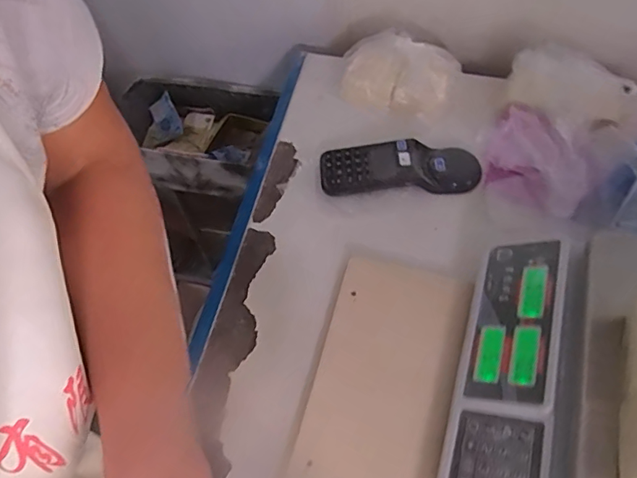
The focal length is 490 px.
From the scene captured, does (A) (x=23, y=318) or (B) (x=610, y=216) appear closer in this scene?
(A) (x=23, y=318)

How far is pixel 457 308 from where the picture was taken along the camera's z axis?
0.557 metres

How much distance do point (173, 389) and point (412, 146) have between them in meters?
0.484

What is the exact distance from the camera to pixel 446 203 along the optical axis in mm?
660

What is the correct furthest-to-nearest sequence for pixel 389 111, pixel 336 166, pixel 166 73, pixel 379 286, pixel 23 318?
1. pixel 166 73
2. pixel 389 111
3. pixel 336 166
4. pixel 379 286
5. pixel 23 318

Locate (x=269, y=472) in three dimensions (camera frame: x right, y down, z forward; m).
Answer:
(-0.049, 0.235, 0.486)

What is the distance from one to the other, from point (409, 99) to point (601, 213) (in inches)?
12.10

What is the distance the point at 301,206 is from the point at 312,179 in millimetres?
45

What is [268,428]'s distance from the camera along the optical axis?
20.04 inches

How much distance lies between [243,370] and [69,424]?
10.73 inches

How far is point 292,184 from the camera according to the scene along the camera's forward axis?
68.0cm

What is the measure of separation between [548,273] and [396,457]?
0.247 metres

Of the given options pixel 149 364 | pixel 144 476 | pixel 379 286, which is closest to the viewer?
pixel 144 476

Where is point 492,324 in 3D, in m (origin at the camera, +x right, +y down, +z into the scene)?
(0.182, 0.090, 0.505)

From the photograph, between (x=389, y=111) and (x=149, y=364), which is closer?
(x=149, y=364)

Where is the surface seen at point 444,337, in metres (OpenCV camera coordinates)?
(0.141, 0.110, 0.540)

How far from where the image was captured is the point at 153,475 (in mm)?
275

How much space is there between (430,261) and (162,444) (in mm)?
403

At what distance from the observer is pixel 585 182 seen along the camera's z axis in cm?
60.9

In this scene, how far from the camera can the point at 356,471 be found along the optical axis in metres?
0.479

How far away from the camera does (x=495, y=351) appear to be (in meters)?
0.486

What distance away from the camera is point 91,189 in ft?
1.069
